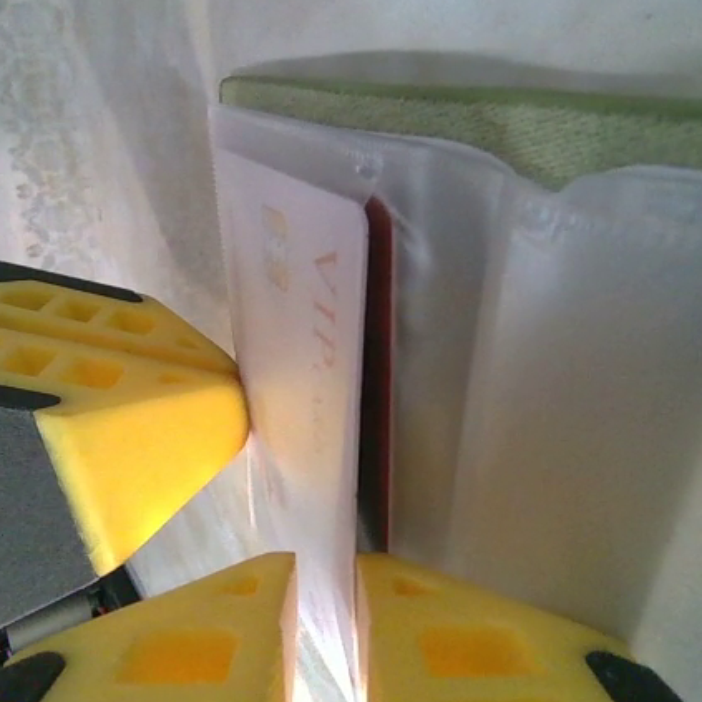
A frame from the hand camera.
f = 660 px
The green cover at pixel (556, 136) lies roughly 6.6 cm from the fingertips.
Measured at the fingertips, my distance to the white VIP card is 5.1 cm.
